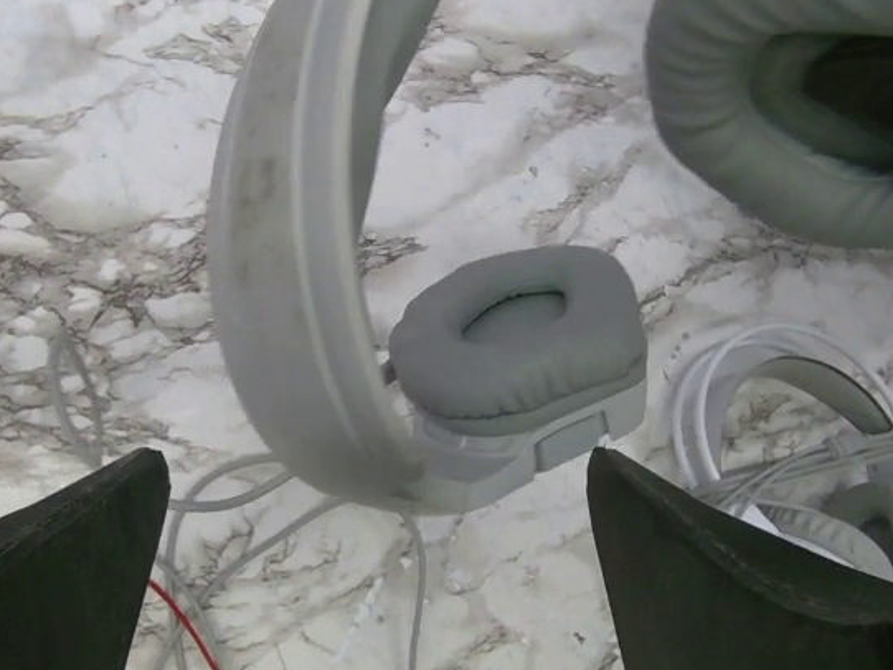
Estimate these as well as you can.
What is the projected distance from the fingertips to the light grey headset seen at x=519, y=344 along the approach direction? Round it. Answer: Approximately 7 cm.
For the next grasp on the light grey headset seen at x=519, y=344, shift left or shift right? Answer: right
